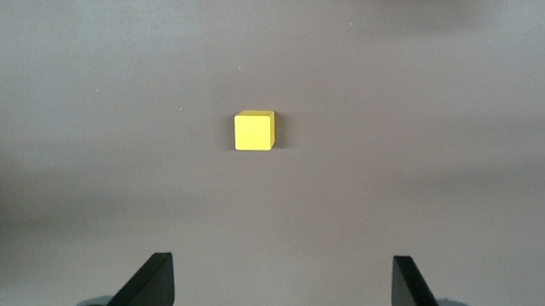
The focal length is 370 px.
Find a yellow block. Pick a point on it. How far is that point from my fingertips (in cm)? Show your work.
Where the fingertips would meet: at (286, 264), depth ≈ 16.4 cm
Yellow block: at (254, 126), depth ≈ 51.5 cm
Ahead = object depth - fingertip depth = 51.5 - 16.4 = 35.1 cm
Right of the fingertips ≈ -6.8 cm
Down from the fingertips ≈ -6.2 cm
Straight-line distance = √(ahead² + right² + down²) = √(35.1² + (-6.8)² + (-6.2)²) = 36.3 cm
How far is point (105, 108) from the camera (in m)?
0.568
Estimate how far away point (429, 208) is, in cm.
58.3
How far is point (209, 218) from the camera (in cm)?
60.2
